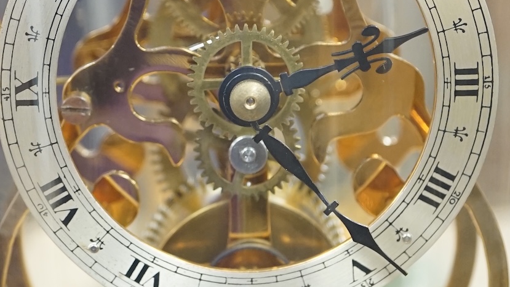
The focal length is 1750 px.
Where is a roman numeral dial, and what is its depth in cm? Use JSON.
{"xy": [300, 71], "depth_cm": 40.4}
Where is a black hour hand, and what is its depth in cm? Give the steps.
Pixel: (352, 59)
Endpoints: (281, 87), (427, 29)
Apparent size = sqrt((427 - 281)^2 + (87 - 29)^2) = 157 px
True size ≈ 3.7 cm
Distance = focal length * true size / apparent size = 1750 * 3.7 / 157 = 41.2 cm
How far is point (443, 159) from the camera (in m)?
0.41
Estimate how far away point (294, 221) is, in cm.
43.4
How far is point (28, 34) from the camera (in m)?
0.40
